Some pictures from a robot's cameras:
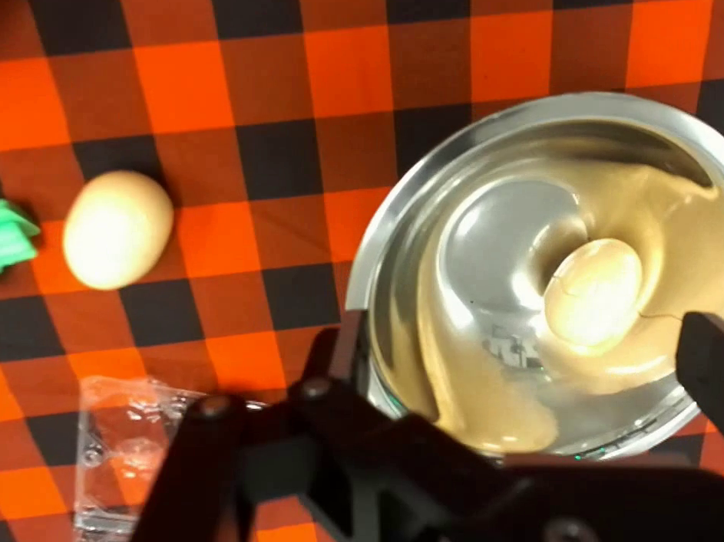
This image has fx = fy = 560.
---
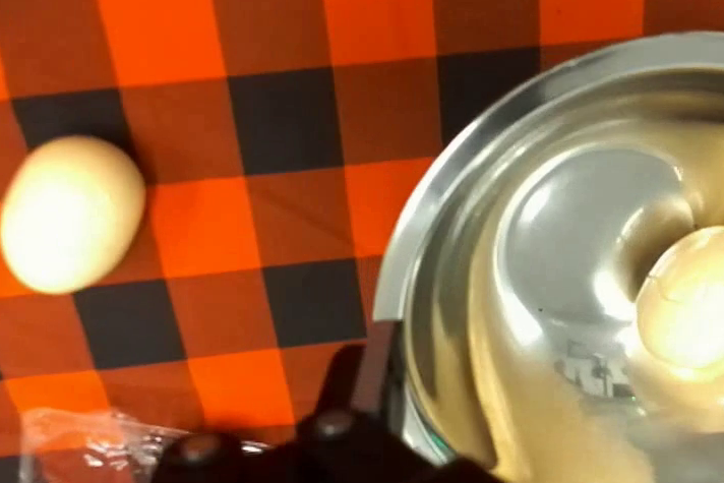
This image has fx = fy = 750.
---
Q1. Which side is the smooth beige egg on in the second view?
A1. Left

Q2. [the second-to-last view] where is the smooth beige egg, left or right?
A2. Left

